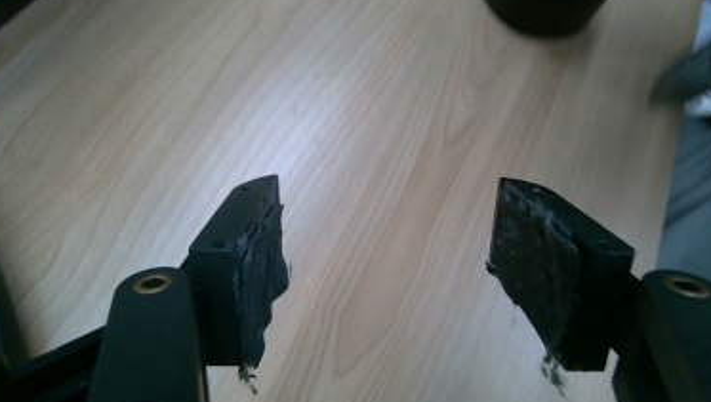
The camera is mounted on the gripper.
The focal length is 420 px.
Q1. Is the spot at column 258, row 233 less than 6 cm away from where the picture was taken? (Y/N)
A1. N

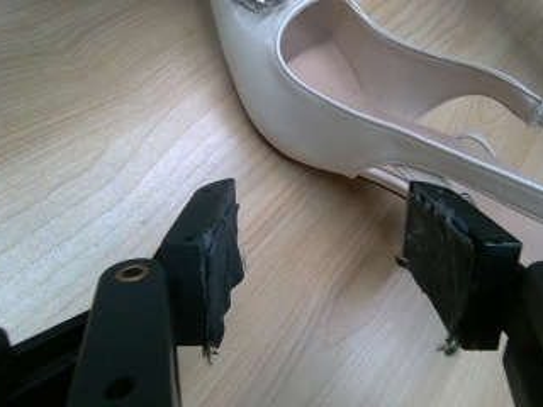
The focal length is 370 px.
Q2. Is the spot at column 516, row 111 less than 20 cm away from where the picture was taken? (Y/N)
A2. Y

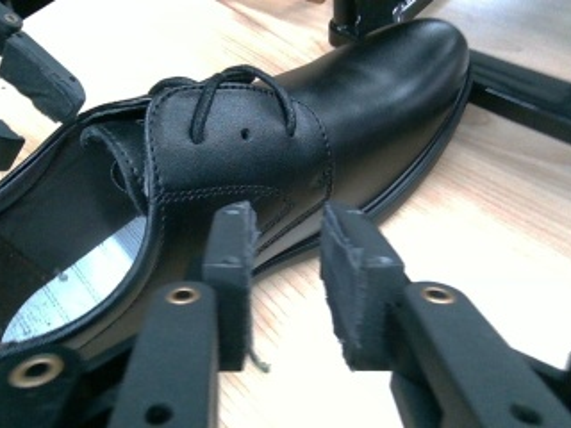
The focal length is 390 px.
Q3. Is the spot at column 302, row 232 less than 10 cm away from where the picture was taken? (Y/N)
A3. N

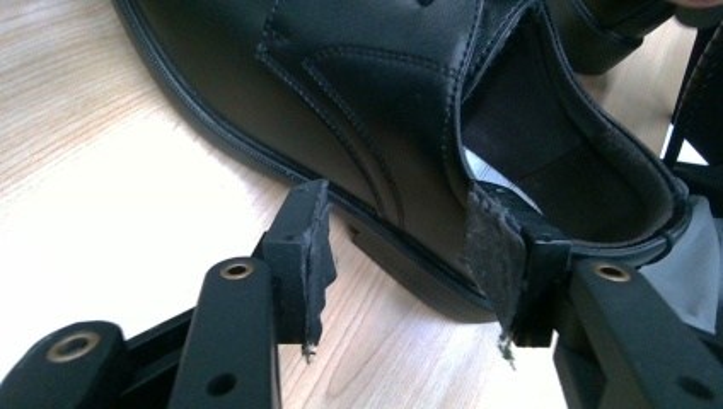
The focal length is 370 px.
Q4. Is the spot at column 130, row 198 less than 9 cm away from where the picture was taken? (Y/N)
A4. N

